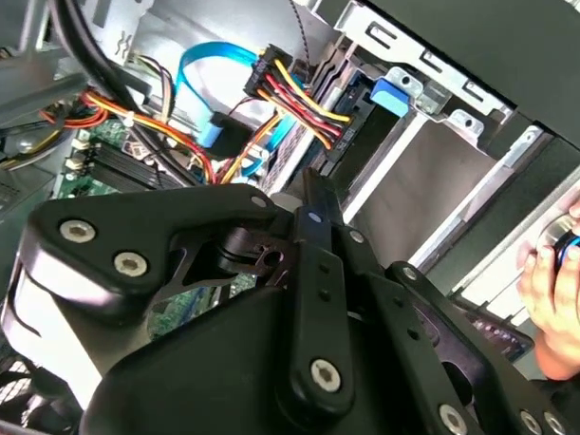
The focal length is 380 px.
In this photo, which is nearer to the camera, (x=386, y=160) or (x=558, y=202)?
(x=386, y=160)

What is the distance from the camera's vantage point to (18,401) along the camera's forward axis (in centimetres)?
31.2

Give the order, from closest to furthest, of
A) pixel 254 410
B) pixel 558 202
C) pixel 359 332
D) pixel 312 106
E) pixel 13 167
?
pixel 254 410, pixel 359 332, pixel 312 106, pixel 13 167, pixel 558 202

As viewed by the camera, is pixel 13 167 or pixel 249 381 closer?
pixel 249 381

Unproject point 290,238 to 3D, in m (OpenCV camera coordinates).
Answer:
(0.000, 0.006, 0.109)

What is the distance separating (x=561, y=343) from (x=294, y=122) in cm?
36.4

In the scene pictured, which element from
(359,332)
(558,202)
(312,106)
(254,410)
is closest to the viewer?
(254,410)

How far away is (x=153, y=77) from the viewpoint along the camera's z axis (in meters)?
0.31

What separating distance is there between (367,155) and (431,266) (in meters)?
0.07

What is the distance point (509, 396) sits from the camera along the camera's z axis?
84mm

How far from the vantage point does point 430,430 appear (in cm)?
6.2

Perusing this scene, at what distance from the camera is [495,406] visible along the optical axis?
0.08 m

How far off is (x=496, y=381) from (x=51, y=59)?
0.27 meters

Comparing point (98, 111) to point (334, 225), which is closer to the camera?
point (334, 225)

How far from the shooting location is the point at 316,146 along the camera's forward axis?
7.36 inches

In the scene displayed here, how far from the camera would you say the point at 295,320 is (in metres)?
0.07

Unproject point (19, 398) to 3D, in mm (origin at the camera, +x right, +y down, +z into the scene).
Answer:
(-230, 154, 313)

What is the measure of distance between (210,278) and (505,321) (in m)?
0.45

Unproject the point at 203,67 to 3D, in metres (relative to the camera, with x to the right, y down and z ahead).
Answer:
(-0.071, -0.123, 0.307)

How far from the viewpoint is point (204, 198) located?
0.10 metres

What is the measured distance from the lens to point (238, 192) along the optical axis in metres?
0.11

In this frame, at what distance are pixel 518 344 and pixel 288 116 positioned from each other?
1.331ft

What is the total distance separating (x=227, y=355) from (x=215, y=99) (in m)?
0.29
